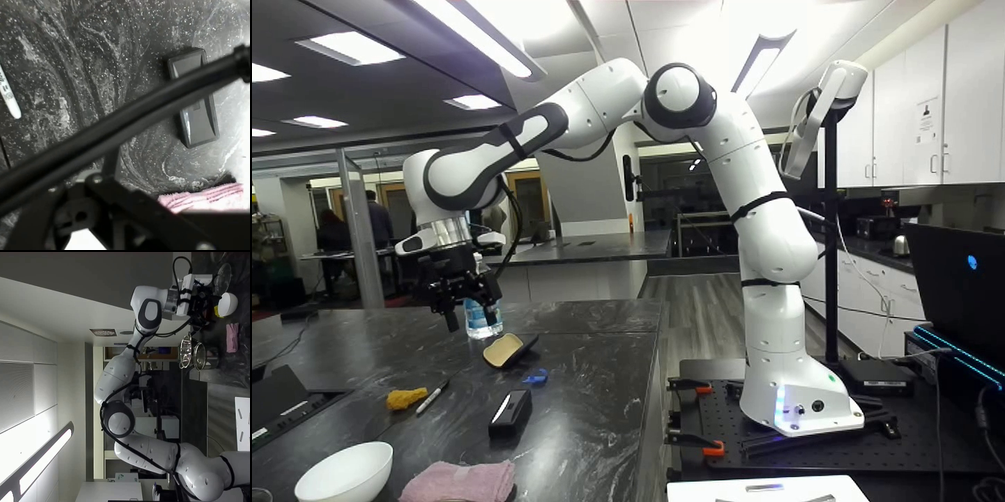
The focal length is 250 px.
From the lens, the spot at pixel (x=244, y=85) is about 34cm away.
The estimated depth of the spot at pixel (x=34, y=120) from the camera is 33cm.
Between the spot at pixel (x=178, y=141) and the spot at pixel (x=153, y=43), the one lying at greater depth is the spot at pixel (x=178, y=141).
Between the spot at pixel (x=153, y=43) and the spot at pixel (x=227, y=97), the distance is 13cm.
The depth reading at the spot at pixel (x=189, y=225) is 8cm.
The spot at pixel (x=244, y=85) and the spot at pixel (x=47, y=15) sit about 27cm from each other.
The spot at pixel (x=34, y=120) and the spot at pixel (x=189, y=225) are 29cm apart.
